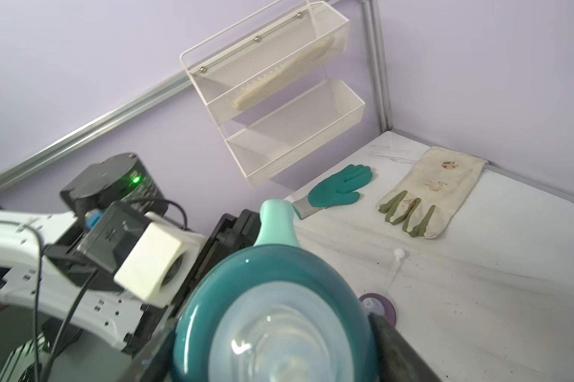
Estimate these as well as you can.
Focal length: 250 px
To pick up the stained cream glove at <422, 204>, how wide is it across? 5.2 inches
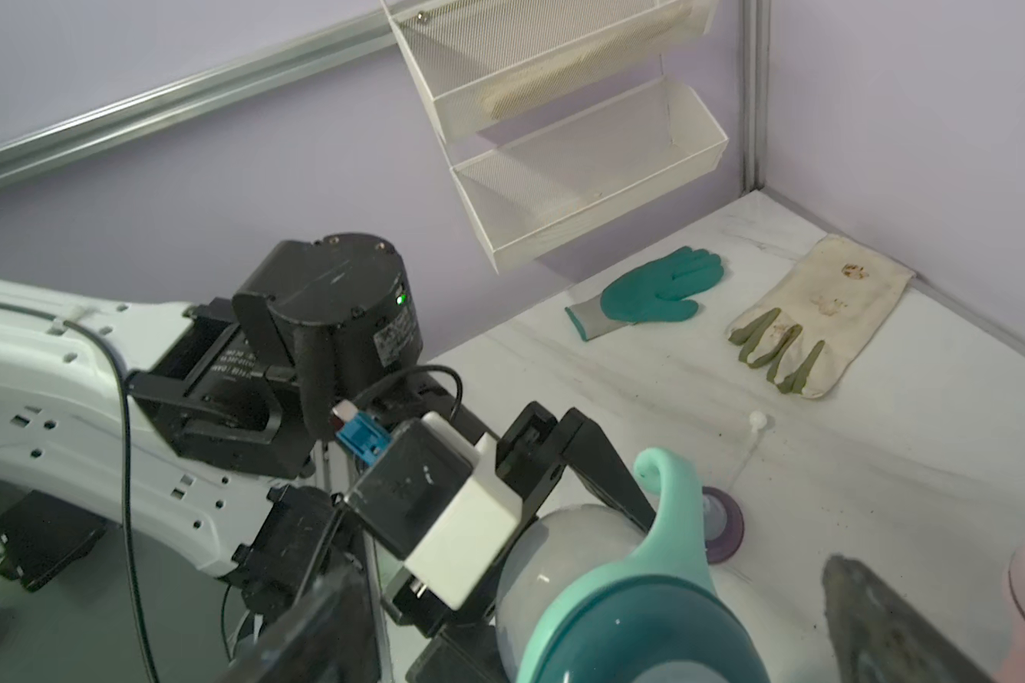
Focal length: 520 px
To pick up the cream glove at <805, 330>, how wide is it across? 5.1 inches
